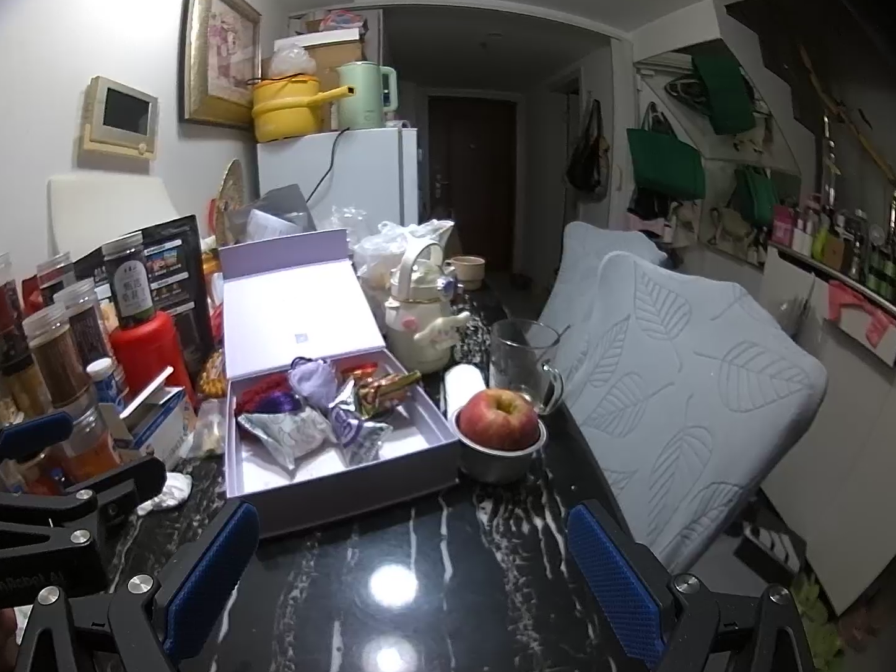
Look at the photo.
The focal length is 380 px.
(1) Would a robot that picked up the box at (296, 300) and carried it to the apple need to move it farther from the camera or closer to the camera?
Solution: closer
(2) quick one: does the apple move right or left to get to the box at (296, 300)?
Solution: left
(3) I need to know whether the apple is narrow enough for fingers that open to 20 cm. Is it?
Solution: yes
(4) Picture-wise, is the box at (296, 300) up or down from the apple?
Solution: up
